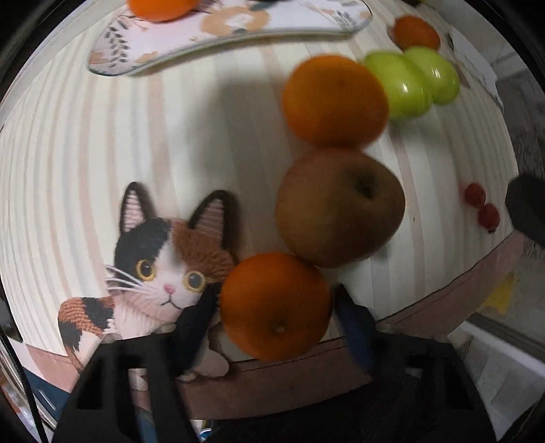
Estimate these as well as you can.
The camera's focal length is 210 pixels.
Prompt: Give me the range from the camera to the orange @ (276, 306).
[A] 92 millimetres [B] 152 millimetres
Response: [A]

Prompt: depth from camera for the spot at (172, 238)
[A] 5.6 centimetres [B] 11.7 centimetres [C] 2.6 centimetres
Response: [B]

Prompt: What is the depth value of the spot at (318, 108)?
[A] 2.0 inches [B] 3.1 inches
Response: [B]

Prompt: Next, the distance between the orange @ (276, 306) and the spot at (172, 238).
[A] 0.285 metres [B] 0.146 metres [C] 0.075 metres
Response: [C]

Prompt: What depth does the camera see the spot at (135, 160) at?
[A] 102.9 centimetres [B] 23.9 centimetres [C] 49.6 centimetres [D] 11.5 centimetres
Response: [D]

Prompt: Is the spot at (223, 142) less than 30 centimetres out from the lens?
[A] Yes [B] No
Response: [A]

